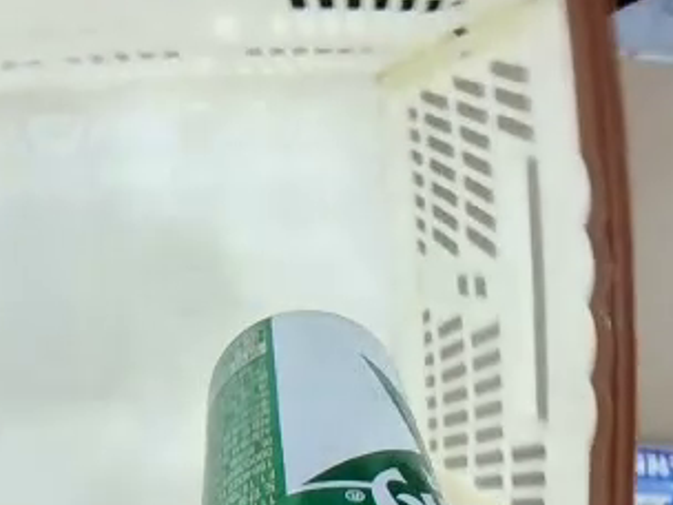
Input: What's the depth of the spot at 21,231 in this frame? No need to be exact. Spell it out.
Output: Three hundred ninety-six millimetres.
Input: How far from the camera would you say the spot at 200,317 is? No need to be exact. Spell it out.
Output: Four hundred twenty-five millimetres.
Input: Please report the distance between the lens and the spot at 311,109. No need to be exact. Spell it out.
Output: Four hundred forty-two millimetres.
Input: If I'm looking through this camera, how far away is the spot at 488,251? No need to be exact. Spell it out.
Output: Three hundred fifty-six millimetres.
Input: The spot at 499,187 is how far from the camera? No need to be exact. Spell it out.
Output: Three hundred forty-one millimetres.
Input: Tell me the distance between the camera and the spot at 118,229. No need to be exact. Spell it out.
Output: Four hundred twelve millimetres.
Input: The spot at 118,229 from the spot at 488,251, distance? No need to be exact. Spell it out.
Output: One hundred ninety-two millimetres.
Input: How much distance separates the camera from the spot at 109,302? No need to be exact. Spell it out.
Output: Four hundred eleven millimetres.
